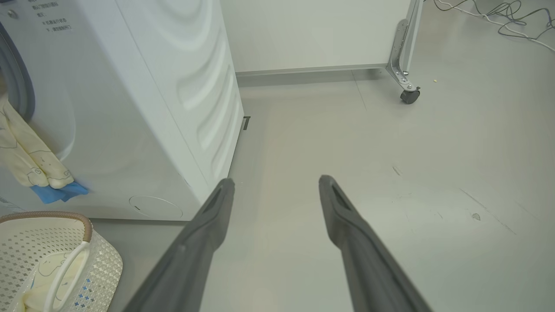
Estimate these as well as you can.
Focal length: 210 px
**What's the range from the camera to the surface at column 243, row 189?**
approximately 57.6 centimeters

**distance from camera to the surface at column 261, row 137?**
approximately 71.3 centimeters

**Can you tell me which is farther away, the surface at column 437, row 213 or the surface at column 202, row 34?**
the surface at column 437, row 213

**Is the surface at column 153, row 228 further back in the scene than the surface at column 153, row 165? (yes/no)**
yes

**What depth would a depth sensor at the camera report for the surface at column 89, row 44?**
approximately 20.8 centimeters

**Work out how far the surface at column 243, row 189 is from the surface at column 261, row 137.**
approximately 20.8 centimeters

